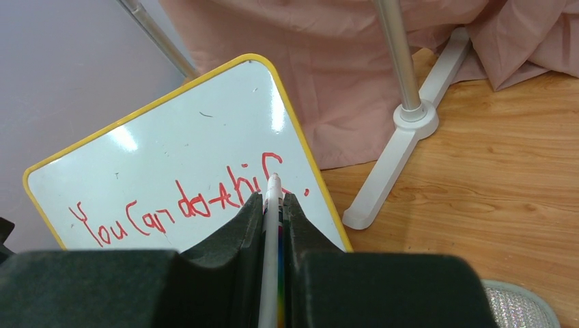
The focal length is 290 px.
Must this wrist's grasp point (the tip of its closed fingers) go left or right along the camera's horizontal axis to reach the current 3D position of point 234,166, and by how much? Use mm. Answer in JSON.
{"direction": "left", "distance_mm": 46}

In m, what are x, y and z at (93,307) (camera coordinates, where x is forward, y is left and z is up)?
(0.031, 0.021, -0.015)

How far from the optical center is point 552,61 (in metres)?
0.36

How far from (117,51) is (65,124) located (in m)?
0.24

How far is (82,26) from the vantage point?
28.29 inches

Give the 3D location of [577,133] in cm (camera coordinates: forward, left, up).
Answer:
(33.1, -33.1, 3.3)

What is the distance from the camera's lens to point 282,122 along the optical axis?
26.9cm

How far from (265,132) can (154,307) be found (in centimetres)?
24.4

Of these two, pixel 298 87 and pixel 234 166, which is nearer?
pixel 234 166

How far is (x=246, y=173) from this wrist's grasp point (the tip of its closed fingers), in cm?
14.4

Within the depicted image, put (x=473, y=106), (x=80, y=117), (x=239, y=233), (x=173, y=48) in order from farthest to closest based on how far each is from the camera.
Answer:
(x=80, y=117) > (x=173, y=48) > (x=473, y=106) > (x=239, y=233)

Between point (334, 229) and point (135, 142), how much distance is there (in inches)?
8.76

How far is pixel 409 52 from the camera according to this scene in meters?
0.33

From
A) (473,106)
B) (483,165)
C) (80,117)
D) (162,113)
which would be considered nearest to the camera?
(162,113)

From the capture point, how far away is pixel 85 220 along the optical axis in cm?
34.7

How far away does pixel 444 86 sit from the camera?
16.99 inches

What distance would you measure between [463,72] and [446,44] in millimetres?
60

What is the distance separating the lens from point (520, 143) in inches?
13.90

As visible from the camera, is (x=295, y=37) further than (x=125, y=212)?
Yes

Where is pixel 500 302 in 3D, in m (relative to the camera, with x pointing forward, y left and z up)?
(0.264, -0.194, -0.127)

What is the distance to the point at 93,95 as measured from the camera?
29.47 inches

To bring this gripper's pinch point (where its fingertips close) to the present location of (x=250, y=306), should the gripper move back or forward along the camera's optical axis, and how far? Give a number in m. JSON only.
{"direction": "back", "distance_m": 0.067}

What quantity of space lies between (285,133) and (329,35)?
179 mm

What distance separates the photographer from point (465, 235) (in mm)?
324

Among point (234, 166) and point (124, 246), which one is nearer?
point (234, 166)

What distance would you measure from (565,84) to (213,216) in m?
0.46

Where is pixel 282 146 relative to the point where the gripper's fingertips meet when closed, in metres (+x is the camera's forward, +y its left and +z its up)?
(0.126, -0.002, 0.034)
